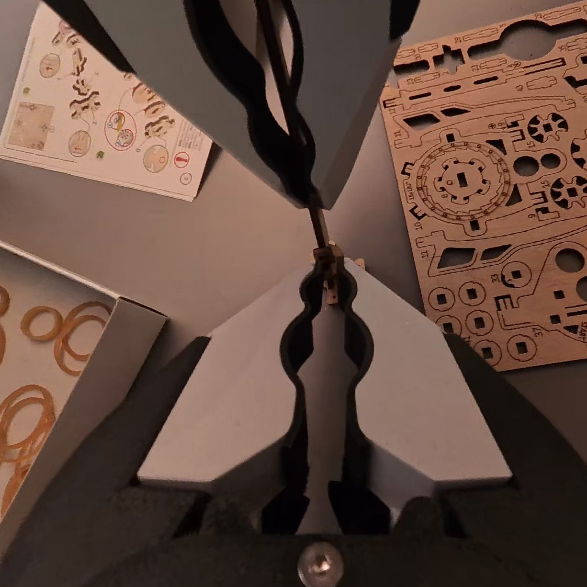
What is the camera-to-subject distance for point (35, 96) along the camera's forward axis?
24.7 cm

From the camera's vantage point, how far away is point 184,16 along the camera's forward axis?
0.08 m

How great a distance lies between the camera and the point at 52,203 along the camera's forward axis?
0.23m

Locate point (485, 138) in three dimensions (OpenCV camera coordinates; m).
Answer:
(0.088, -0.070, 0.167)

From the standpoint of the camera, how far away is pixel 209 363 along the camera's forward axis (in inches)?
3.54

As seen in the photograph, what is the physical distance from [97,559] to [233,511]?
0.063 ft

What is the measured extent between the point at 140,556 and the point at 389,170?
6.62 inches

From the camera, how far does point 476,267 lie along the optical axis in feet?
0.50

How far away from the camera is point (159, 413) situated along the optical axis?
7.9 cm

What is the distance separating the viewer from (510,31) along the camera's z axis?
182mm

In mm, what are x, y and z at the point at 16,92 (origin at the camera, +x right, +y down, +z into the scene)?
(-163, -120, 252)

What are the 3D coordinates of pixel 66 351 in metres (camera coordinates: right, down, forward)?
(-0.104, 0.027, 0.193)

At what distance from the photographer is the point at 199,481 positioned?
6.6 cm

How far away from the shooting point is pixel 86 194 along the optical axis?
22.4 cm
